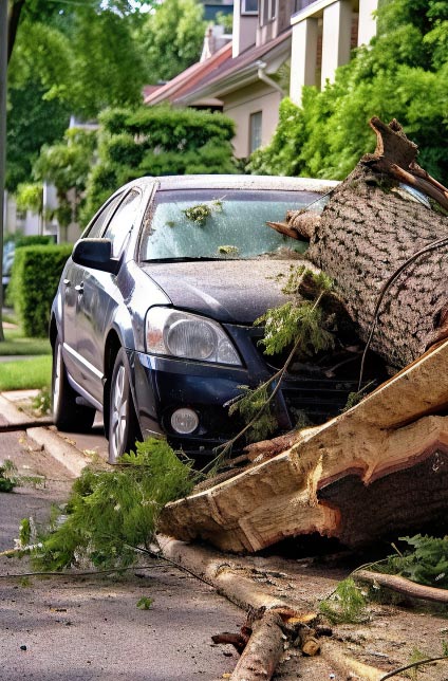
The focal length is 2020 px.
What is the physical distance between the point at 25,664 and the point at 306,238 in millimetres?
5308

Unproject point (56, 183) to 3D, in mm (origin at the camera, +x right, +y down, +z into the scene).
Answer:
(-5210, -4881, 62767)

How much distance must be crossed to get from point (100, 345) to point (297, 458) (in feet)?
12.6

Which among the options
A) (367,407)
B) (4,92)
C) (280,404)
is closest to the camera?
(367,407)

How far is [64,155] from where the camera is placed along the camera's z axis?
61548 mm

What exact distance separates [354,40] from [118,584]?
1195 inches

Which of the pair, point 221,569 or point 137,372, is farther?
point 137,372

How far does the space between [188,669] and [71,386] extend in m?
8.24

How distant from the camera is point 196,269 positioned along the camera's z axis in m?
10.8

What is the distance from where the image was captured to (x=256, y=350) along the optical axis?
974 cm

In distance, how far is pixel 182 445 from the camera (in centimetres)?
967

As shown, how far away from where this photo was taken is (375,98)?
21065 mm

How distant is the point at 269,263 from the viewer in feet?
36.4

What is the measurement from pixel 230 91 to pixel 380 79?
2632 centimetres

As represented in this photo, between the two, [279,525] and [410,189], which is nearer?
[279,525]

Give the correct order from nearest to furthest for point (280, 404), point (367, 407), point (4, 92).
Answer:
1. point (367, 407)
2. point (280, 404)
3. point (4, 92)

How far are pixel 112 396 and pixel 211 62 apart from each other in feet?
195

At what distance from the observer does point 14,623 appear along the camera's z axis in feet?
23.4

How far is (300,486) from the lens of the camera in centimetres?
811

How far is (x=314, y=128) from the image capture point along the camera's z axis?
25558 mm

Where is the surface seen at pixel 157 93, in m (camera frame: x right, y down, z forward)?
(-2.33, -8.70, 71.17)

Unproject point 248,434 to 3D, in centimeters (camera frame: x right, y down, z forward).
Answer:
(12, 44, 942)

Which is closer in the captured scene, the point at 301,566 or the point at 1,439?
the point at 301,566
